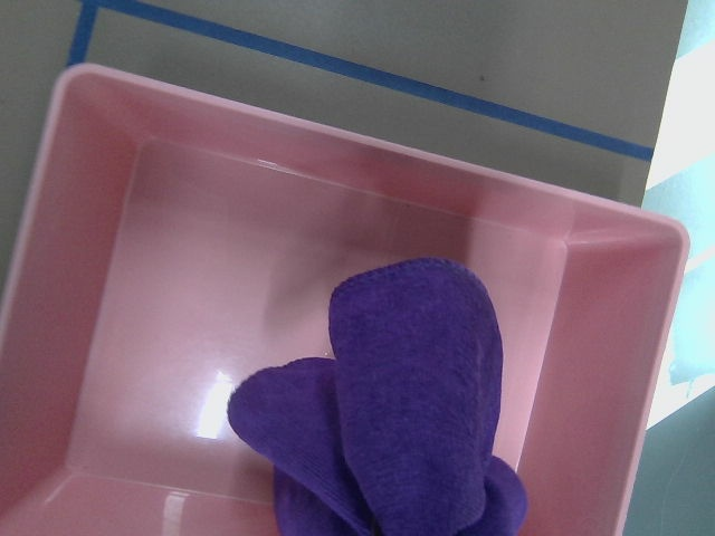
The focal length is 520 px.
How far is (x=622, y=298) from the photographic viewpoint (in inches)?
12.27

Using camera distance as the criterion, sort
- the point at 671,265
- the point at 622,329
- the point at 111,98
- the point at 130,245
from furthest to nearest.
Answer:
the point at 130,245
the point at 622,329
the point at 671,265
the point at 111,98

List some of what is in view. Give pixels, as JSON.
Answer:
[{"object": "purple cloth", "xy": [415, 392]}]

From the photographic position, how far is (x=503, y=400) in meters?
0.368

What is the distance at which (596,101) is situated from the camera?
14.65 inches

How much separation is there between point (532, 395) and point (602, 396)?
0.067 meters

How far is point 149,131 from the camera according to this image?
317mm

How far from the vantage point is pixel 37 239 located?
0.778 feet

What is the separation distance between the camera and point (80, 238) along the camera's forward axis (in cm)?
28.0

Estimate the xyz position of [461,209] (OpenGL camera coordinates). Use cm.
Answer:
(6.9, 3.8, -34.7)

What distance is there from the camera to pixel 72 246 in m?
0.271

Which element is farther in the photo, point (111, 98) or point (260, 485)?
point (260, 485)

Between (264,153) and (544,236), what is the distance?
202 mm

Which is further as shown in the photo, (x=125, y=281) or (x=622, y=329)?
(x=125, y=281)

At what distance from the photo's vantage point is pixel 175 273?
33.4 cm

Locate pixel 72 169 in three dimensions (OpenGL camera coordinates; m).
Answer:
(-0.140, 0.048, -0.252)

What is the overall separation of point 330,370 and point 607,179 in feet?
0.916

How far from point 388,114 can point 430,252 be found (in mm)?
99
